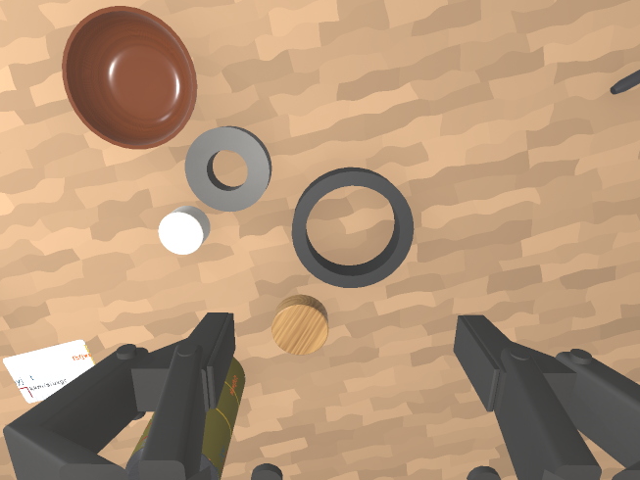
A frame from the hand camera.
Q1. does the camera sit more than 300mm from the card at <48, 368>
(yes/no)
A1. yes

Q2. I'd like to know the distance between point <312, 53> and the card at <48, 368>. (in millimetres)
A2. approximately 382mm

Q3. Distance of the plug at <634, 78> from the lens? (in millimetres)
A3. approximately 307mm

Q4. Range to point <382, 336>? (in millimetres)
A4. approximately 383mm

Q5. the depth at the bowl at <129, 77>? (in millimetres)
A5. approximately 307mm

